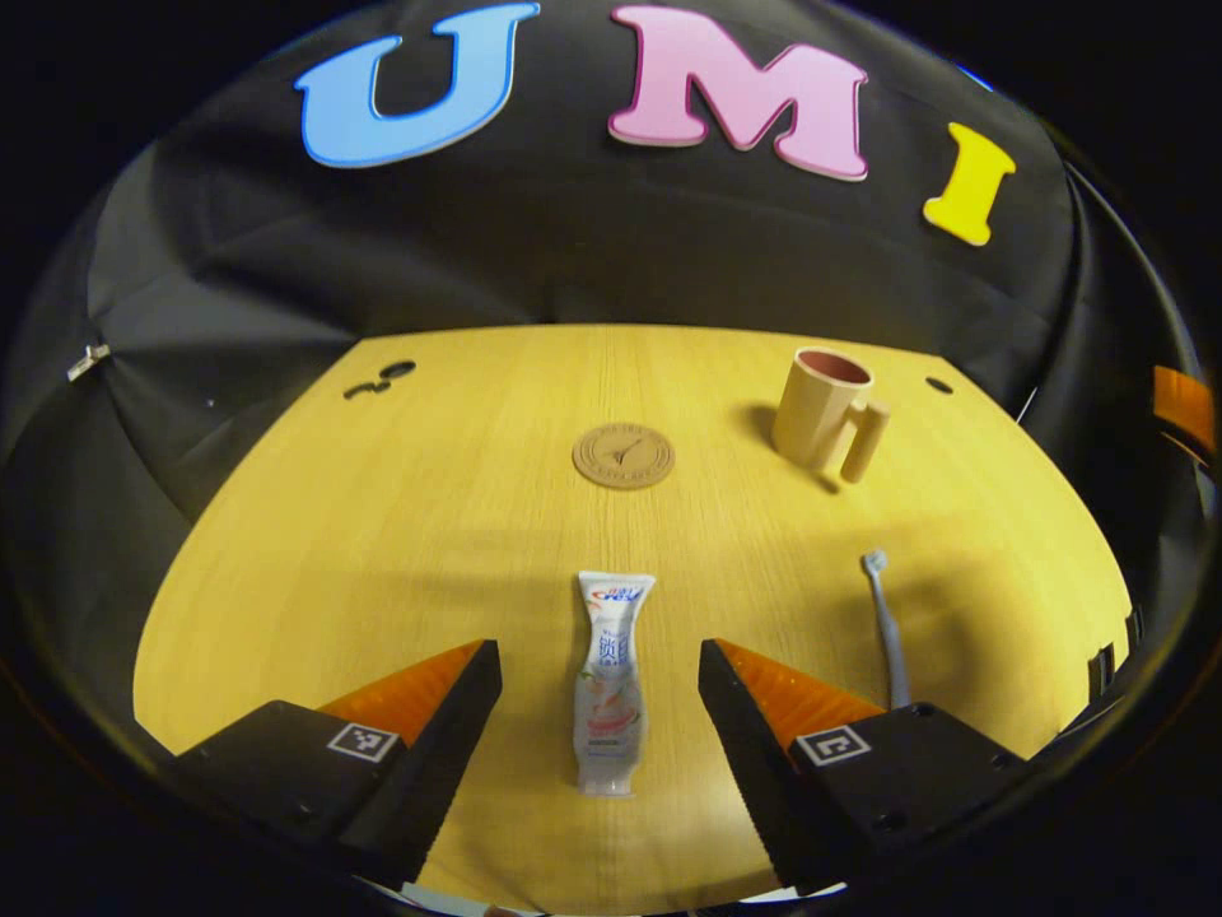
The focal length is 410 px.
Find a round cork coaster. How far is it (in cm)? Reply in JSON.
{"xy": [623, 456], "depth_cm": 36.4}
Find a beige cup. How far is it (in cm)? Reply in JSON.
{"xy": [819, 413], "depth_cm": 31.5}
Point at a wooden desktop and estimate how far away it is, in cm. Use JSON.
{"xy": [404, 536], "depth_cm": 28.5}
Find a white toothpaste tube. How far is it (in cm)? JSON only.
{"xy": [610, 683], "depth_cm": 19.8}
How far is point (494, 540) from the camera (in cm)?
28.8
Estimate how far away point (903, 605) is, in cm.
23.3
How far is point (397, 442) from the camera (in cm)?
37.7
